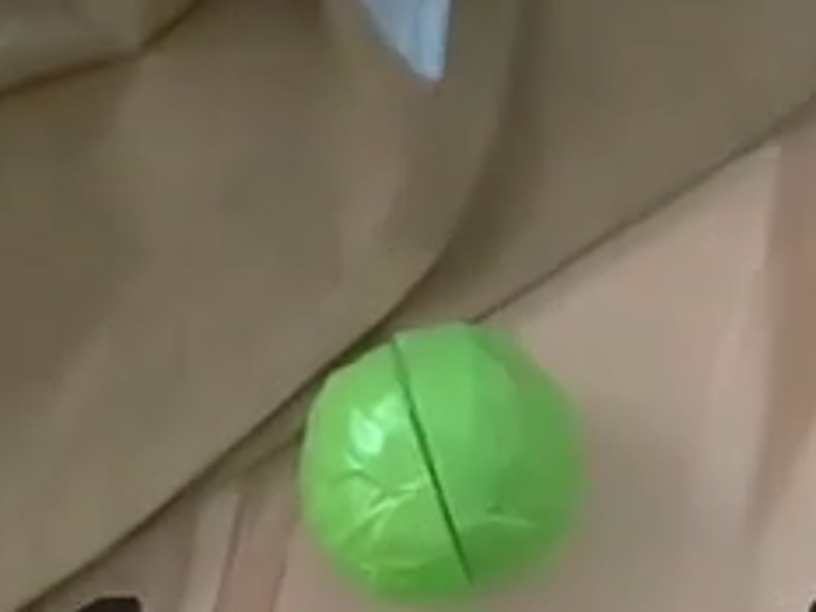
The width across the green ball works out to fifty-three millimetres.
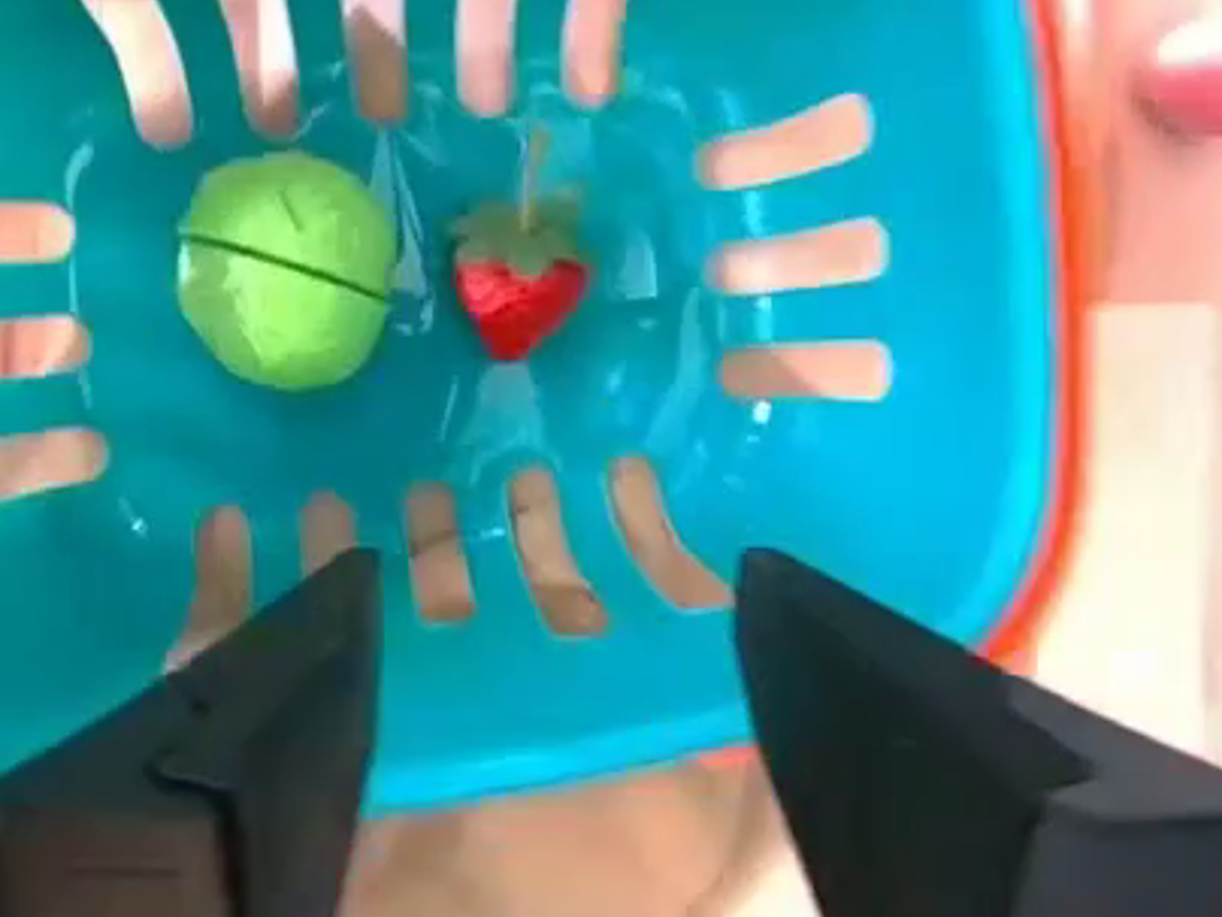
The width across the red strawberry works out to thirty-three millimetres.
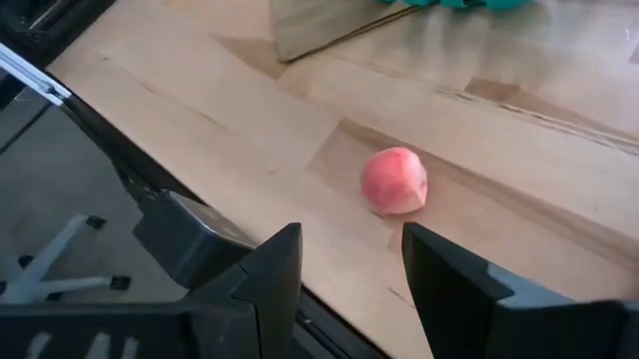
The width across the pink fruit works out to thirty millimetres.
